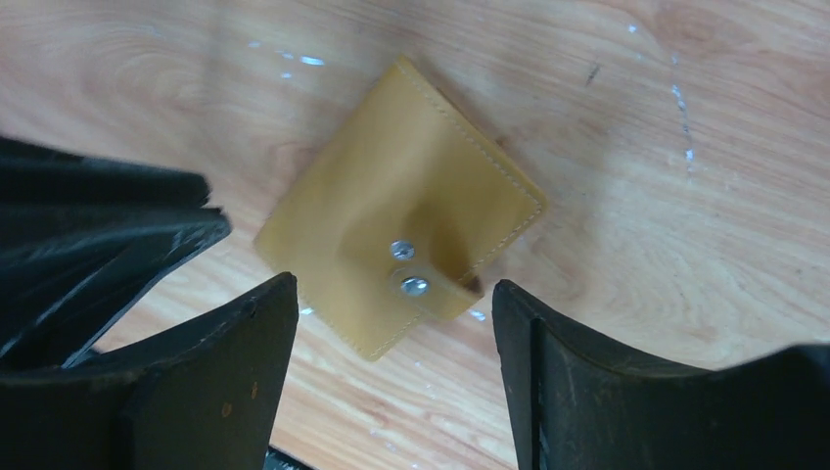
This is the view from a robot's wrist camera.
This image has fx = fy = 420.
### how much do we shift the wrist sideways to center the fingers on the card holder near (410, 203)
0.6 centimeters right

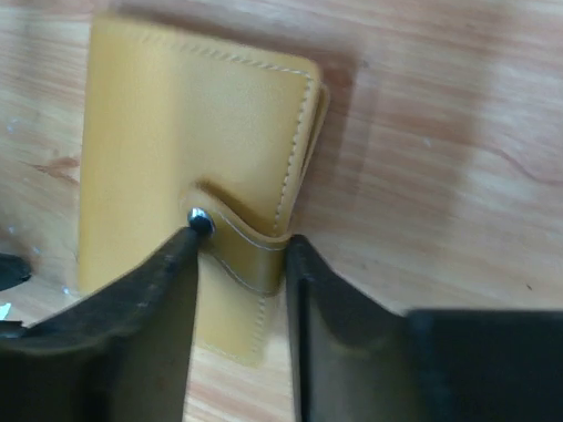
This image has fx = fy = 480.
### how much do we shift the wrist sideways to center the fingers on the card holder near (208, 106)
0.9 centimeters left

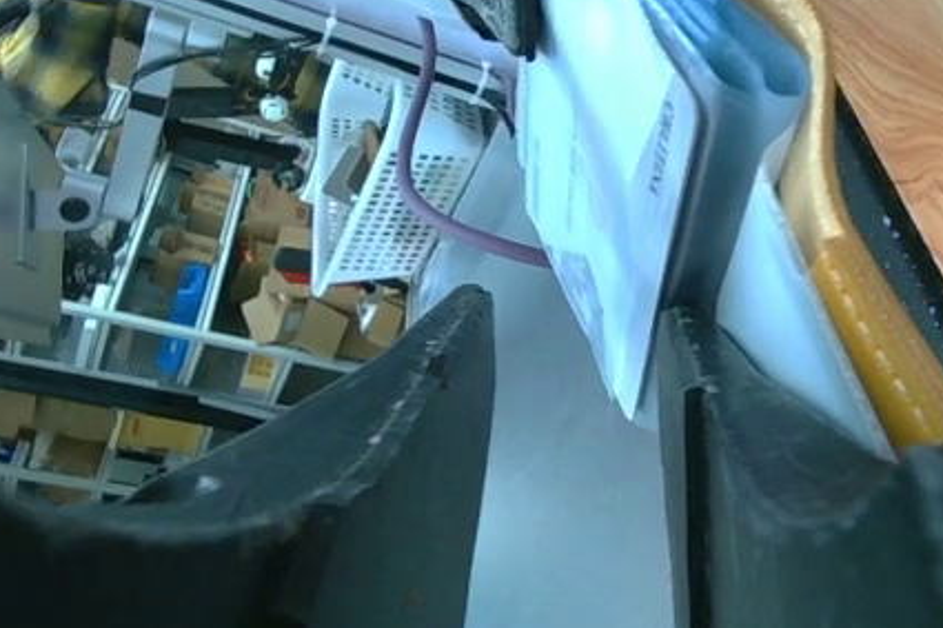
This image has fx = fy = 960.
### how much do we shift the wrist sideways to center the fingers on the leather
3.7 centimeters right

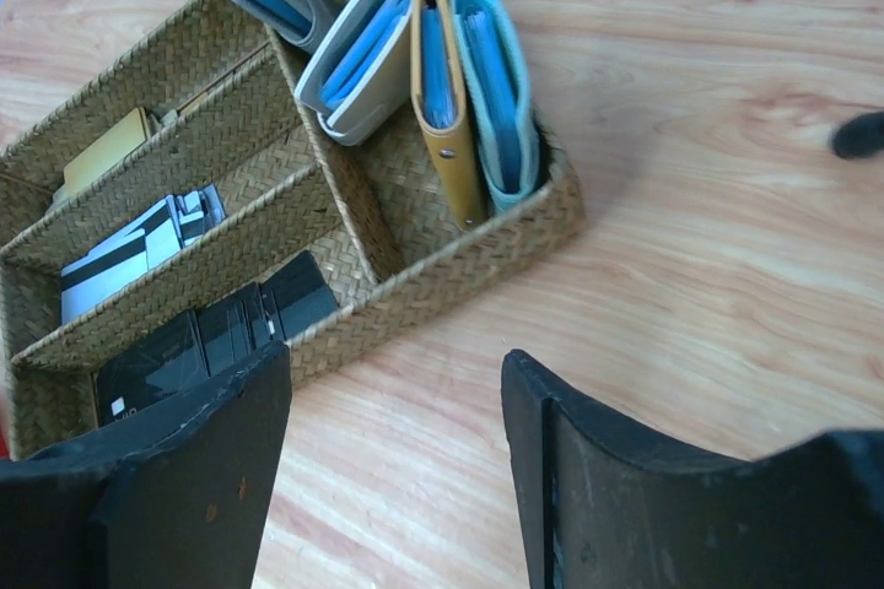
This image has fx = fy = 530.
### how much do we shift the wrist sideways to center the fingers on the card holder near (354, 85)
2.2 centimeters left

